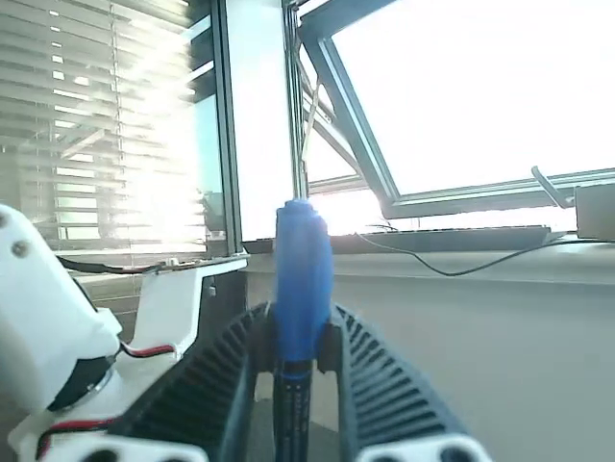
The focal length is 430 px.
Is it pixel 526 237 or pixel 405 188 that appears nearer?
pixel 526 237

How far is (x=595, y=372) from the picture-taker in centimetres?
40.9

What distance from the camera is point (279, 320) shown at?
12.1cm

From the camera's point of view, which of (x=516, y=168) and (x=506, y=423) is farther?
(x=516, y=168)

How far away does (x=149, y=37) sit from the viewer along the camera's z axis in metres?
0.672

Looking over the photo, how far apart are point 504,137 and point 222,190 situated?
508 mm

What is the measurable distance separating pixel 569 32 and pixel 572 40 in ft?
0.045

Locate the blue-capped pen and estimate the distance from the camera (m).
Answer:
[303,261], 0.117 m

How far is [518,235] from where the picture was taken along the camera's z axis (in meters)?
0.409

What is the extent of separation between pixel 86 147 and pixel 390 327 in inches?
19.18

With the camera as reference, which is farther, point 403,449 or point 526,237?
point 526,237

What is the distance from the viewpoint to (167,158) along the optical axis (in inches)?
27.41

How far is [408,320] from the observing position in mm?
543

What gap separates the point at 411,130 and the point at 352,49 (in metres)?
0.201

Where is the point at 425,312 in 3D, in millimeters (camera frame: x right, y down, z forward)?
(129, 98, 525)

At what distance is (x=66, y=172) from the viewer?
1.947 ft

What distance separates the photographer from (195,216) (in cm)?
72.8

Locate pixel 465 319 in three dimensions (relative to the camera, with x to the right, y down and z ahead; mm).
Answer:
(166, 99, 490)
